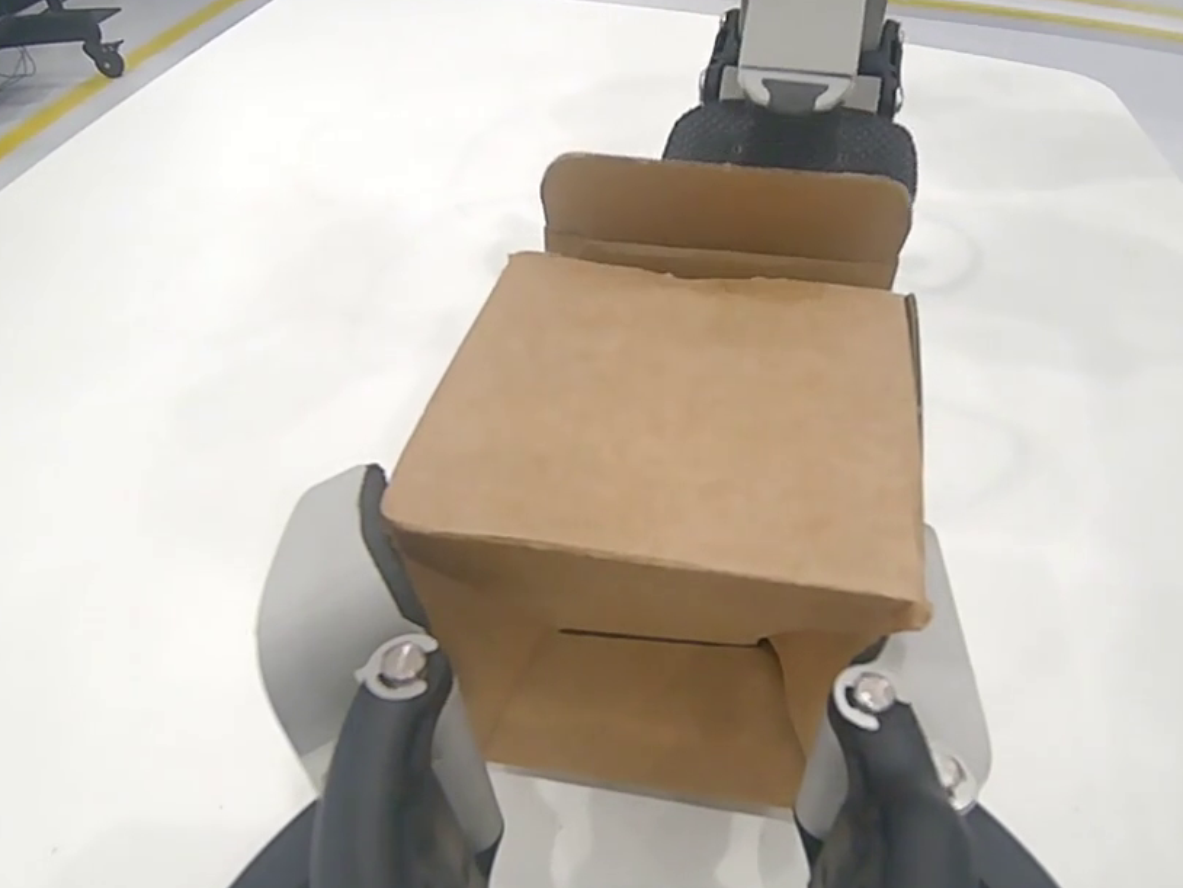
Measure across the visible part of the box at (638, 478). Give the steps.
Physical size ≈ 8.2 cm
Opposite edges: (399, 460), (922, 501)
Apparent size = sqrt((922 - 399)^2 + (501 - 460)^2) = 525 px
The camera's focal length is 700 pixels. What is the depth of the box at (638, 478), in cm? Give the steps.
Distance = focal length * physical size / apparent size = 700 * 8.2 / 525 = 10.9 cm
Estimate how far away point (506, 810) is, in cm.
15.6
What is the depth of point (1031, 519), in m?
0.22
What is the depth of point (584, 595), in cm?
11.4
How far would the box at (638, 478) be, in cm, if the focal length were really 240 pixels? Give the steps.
Distance = focal length * physical size / apparent size = 240 * 8.2 / 525 = 3.7 cm
